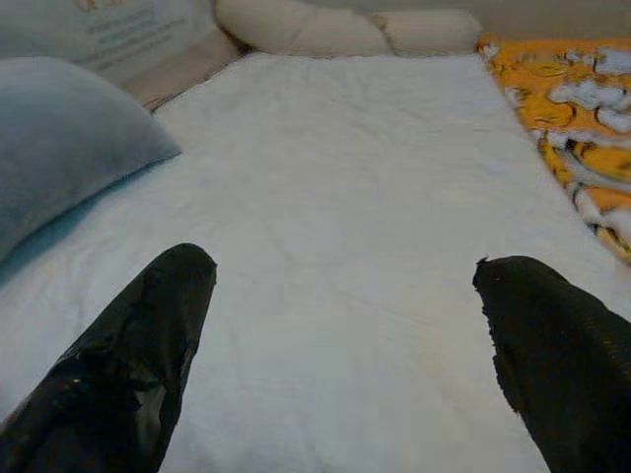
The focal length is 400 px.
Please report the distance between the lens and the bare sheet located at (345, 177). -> I'd say 60.3 cm.
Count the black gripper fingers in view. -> There are two black gripper fingers.
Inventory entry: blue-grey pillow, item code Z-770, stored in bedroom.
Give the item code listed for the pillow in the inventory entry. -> The pillow's item code is Z-770.
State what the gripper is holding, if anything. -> Nothing; the gripper is open and empty.
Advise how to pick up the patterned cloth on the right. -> Pinch a loose edge and lift gently.
